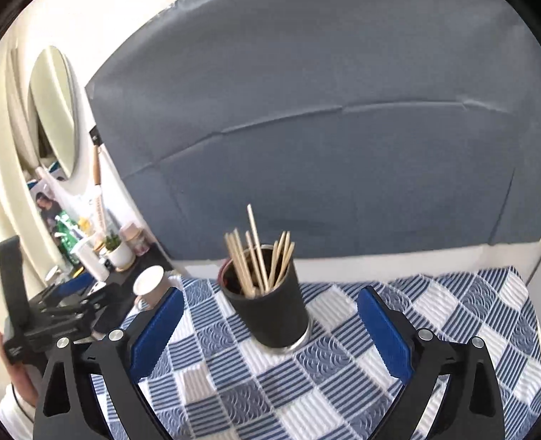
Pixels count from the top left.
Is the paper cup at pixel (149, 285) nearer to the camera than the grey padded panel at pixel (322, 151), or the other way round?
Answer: The grey padded panel is closest.
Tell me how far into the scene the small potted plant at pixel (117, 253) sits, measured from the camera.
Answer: Somewhere near 531mm.
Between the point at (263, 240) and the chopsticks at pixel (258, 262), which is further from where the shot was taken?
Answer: Looks like the point at (263, 240).
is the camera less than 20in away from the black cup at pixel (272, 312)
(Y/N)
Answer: Y.
